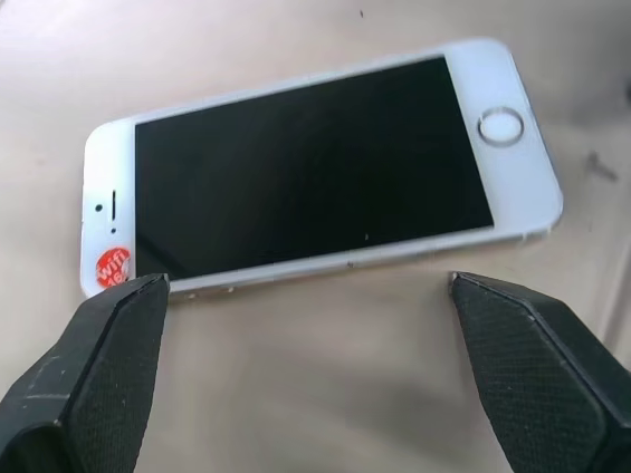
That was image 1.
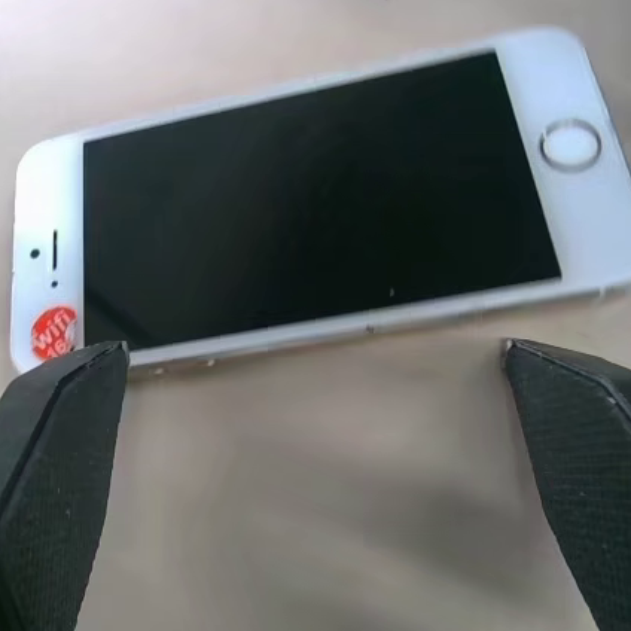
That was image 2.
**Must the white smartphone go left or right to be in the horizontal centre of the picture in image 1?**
left

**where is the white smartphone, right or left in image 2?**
right

